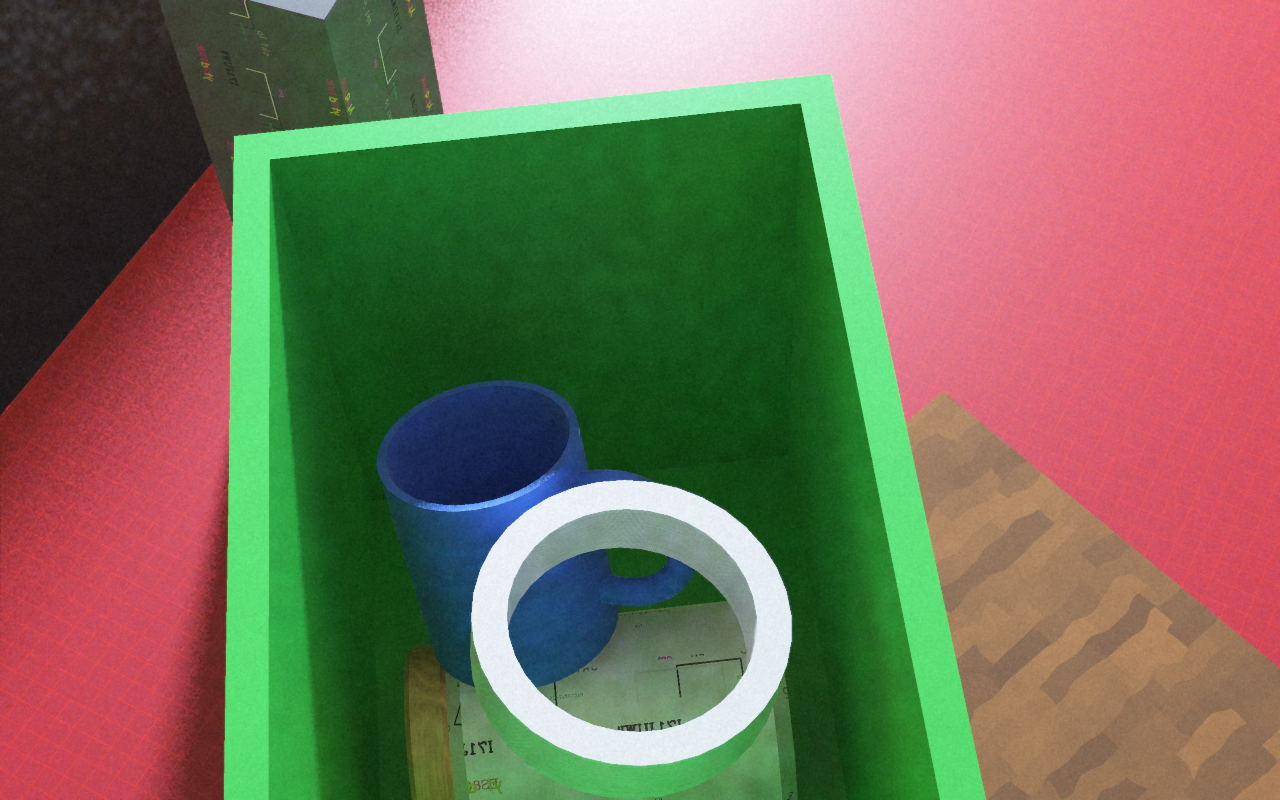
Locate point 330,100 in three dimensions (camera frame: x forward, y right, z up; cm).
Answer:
(76.0, -11.8, 11.4)

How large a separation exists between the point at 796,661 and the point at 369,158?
26.8 cm

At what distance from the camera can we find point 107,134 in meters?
1.17

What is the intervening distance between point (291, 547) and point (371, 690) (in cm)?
17.0

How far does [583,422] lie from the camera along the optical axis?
80.5cm

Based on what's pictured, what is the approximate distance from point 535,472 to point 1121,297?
0.32 meters

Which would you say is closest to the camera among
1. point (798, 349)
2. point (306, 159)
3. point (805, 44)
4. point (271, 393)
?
point (271, 393)

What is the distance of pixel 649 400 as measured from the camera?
797 mm

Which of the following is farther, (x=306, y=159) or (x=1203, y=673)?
(x=1203, y=673)

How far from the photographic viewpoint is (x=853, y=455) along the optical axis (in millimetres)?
625

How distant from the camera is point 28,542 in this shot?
0.84m

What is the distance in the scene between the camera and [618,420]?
807 millimetres

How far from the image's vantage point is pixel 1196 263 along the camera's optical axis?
0.89 metres

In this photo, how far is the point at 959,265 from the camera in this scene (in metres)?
0.90

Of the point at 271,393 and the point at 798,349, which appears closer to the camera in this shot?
the point at 271,393

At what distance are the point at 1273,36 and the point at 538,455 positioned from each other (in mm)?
477

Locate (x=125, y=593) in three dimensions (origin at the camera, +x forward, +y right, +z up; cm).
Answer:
(82.1, -21.1, -7.9)

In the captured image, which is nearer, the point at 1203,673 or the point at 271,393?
the point at 271,393

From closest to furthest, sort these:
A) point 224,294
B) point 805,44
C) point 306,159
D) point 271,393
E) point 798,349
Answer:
point 271,393 → point 306,159 → point 798,349 → point 224,294 → point 805,44

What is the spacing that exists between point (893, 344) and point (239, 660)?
0.40 meters

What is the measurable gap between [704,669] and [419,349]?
0.546ft

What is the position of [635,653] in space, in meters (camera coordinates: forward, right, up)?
(0.696, -0.002, -0.088)

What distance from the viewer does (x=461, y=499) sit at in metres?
0.71
